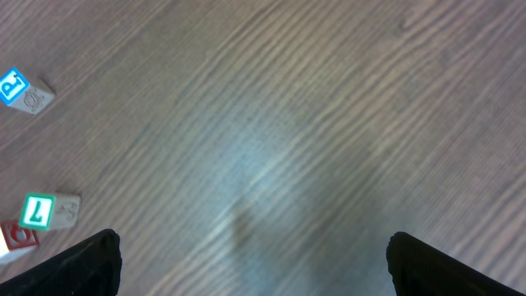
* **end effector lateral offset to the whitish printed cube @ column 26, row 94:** left: 23.5 centimetres
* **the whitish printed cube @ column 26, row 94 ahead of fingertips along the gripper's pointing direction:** 18.8 centimetres
